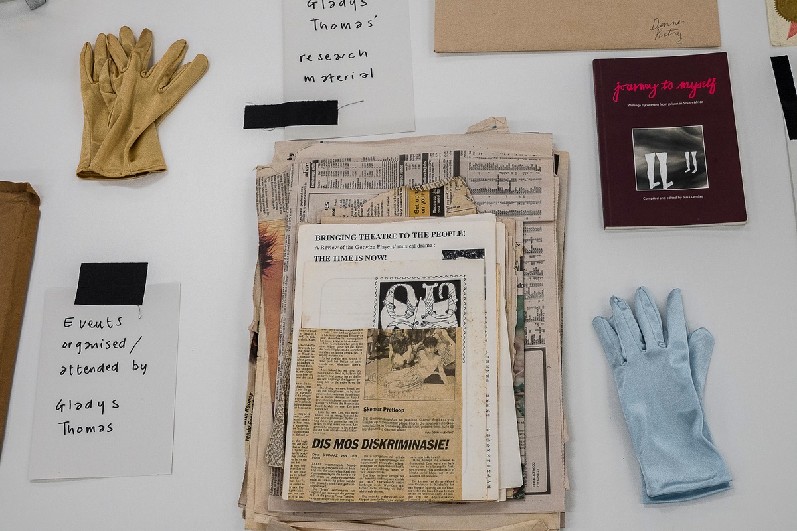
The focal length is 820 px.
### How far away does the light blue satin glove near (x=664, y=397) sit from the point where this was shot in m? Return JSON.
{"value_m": 0.843}

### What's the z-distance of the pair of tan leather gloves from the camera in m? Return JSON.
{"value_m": 0.938}

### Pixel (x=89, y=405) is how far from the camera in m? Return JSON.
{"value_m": 0.880}

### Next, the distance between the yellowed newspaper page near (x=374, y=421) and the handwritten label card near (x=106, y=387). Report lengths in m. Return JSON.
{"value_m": 0.296}

